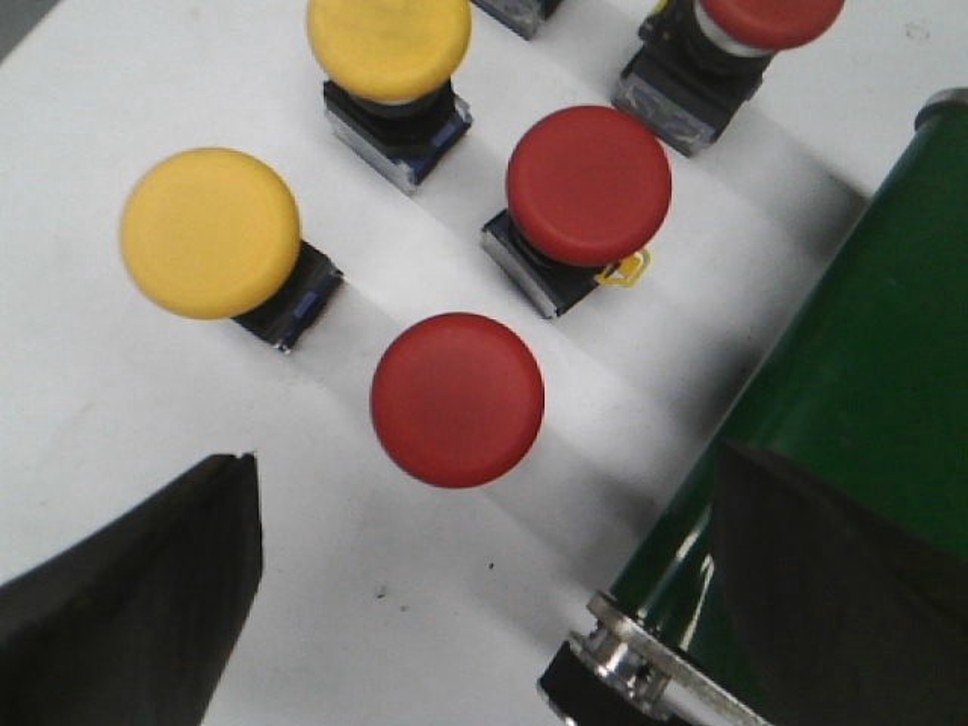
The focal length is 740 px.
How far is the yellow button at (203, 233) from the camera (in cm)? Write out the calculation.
Real span ≈ 3.7 cm
Endpoints: (121, 233), (300, 233)
Apparent span = 300 - 121 = 179 px
Depth = focal length · real span / apparent span = 740 · 3.7 / 179 = 15.3 cm
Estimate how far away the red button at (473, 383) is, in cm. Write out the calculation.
Real span ≈ 3.7 cm
Endpoints: (396, 461), (518, 339)
Apparent span = √((518 - 396)² + (461 - 339)²) = 173 px
Depth = focal length · real span / apparent span = 740 · 3.7 / 173 = 15.8 cm
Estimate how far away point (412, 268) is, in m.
0.24
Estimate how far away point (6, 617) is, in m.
0.07
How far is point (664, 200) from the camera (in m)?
0.17
